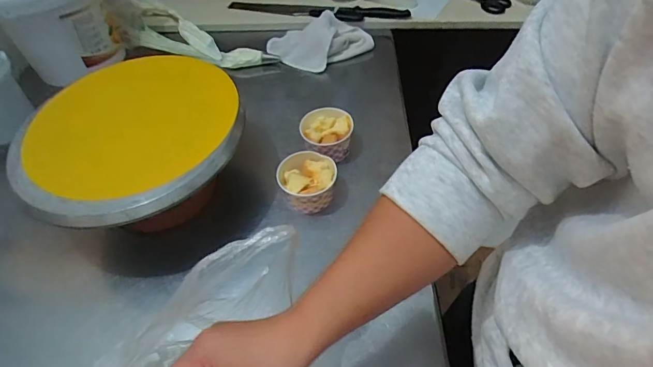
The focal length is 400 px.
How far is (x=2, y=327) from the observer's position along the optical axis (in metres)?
0.493

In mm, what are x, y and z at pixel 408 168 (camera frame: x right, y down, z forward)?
(64, -11, 313)

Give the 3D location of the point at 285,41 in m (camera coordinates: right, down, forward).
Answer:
(-0.086, -0.300, 0.852)

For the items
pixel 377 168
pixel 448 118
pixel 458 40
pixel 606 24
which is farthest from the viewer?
pixel 458 40

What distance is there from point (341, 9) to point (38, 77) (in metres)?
0.637

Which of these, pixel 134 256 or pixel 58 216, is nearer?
pixel 58 216

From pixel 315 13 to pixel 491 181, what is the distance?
2.420 feet

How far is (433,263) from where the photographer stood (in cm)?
30.4

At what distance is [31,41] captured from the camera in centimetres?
70.1

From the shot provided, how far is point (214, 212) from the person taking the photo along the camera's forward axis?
24.13 inches

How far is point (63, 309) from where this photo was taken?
0.509 meters

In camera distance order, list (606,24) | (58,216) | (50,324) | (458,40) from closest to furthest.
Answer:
(606,24)
(58,216)
(50,324)
(458,40)

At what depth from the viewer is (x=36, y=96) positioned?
82.0 centimetres

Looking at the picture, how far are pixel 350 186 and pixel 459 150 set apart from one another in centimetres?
32.1

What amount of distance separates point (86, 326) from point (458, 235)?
1.504 feet

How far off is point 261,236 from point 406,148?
41.9cm

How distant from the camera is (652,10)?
0.595 feet

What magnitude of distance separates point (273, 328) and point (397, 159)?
41.1cm

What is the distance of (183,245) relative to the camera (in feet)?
1.859

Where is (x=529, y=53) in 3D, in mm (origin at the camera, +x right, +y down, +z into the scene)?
(125, -80, 249)

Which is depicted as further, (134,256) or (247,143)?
(247,143)

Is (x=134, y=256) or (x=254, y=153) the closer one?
(x=134, y=256)

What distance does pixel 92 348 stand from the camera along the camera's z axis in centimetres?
47.3
